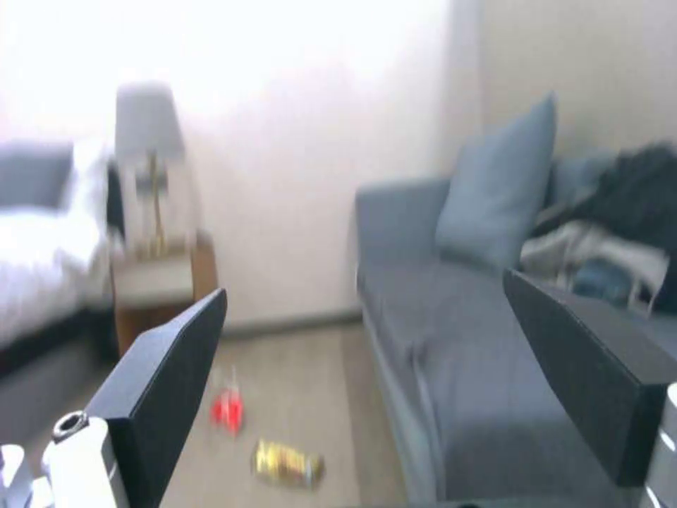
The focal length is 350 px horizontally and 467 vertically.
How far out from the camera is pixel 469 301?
0.92 m

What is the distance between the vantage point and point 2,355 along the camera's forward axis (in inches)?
44.89

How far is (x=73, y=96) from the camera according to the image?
1.87 meters

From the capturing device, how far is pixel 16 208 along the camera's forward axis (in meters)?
1.50

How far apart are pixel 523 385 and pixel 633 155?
0.68 m

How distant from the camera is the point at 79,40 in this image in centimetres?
183.8

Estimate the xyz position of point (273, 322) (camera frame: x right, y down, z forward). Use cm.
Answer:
(-37.6, 32.0, 203.1)

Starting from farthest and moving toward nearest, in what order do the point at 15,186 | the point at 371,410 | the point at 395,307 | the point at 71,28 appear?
the point at 71,28
the point at 15,186
the point at 371,410
the point at 395,307

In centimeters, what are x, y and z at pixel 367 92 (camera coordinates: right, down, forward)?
(16.2, -66.2, 194.4)

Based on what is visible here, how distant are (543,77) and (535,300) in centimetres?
163.0

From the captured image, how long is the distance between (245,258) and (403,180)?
3.178 ft

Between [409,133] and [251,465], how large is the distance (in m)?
1.52

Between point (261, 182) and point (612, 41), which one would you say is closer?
point (612, 41)

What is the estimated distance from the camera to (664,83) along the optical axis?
3.043 ft

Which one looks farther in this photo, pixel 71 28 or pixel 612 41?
pixel 71 28

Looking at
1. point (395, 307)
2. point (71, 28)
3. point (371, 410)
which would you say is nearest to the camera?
point (395, 307)

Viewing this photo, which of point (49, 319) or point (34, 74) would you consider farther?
point (34, 74)

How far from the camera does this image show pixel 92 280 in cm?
149.1

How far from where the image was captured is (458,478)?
1.503ft

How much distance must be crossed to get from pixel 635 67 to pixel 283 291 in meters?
1.67

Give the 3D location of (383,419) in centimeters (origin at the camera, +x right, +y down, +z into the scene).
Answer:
(14.7, 41.6, 113.1)

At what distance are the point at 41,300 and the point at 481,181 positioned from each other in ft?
5.50

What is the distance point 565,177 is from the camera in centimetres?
113.1
